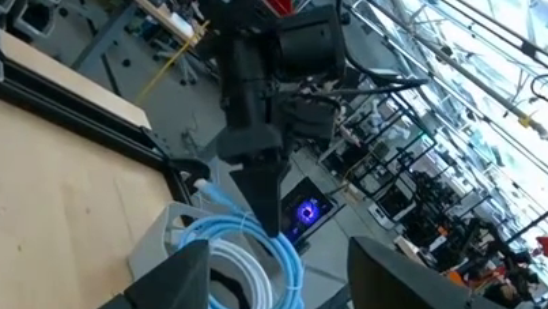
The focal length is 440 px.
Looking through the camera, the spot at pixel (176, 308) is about 6.8 cm away.
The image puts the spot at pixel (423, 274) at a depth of 8.4 cm.
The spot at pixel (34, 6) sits 192.2 cm from the camera.
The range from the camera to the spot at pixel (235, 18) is 43.1 cm.
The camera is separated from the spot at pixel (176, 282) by 7.6 cm.
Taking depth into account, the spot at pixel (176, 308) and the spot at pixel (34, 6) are 224.7 cm apart.
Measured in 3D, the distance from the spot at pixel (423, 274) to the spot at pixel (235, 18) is 38.6 cm.
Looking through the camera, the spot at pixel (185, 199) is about 68.3 cm away.
